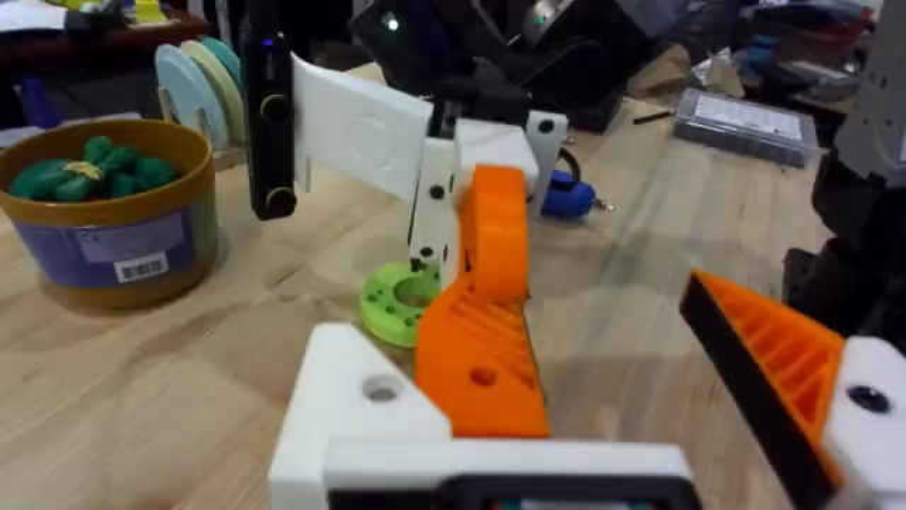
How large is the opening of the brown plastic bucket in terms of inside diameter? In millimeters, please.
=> 134 mm.
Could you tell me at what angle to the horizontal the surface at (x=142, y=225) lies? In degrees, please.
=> 85°.
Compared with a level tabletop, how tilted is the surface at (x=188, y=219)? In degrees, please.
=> 84°.
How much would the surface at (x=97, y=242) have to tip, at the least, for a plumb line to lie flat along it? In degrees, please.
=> 2°.
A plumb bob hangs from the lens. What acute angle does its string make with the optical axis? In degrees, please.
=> 54°.
